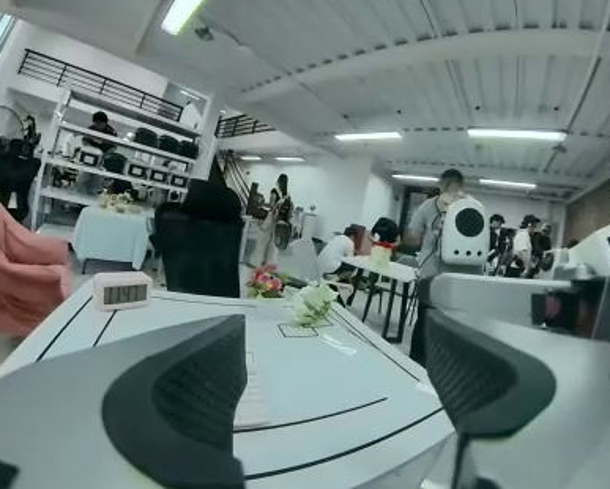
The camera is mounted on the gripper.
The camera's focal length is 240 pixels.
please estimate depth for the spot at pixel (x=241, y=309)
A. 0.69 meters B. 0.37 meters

A.

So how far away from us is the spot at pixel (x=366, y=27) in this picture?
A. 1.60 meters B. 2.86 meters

A.

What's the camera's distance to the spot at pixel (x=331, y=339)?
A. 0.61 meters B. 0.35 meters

A.

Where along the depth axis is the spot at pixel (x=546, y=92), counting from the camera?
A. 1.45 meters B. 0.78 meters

A.

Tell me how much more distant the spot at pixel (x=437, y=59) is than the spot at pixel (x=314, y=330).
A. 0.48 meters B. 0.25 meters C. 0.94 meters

C.

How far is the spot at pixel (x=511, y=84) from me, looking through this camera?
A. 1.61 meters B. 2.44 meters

A.

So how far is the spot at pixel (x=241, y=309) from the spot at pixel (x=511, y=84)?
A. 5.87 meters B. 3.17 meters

B.

